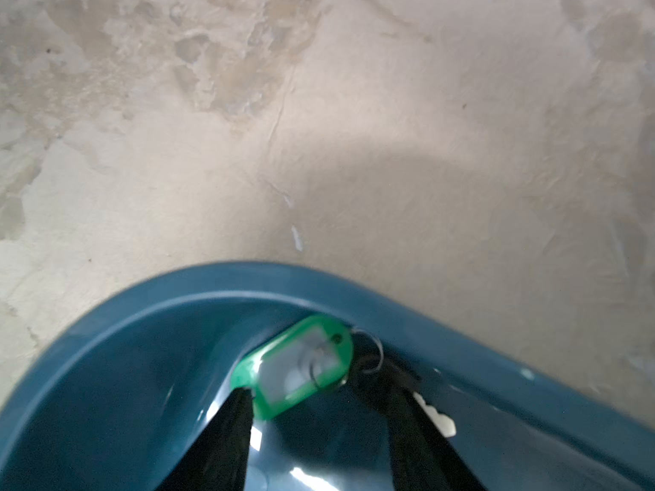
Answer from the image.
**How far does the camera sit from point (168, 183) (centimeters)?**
12.0 centimeters

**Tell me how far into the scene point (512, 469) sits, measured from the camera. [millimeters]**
101 millimeters

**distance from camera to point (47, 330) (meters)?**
0.119 meters

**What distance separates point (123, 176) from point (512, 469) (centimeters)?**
18.3 centimeters

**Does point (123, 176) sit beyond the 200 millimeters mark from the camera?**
Nope

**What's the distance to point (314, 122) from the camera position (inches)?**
4.6 inches

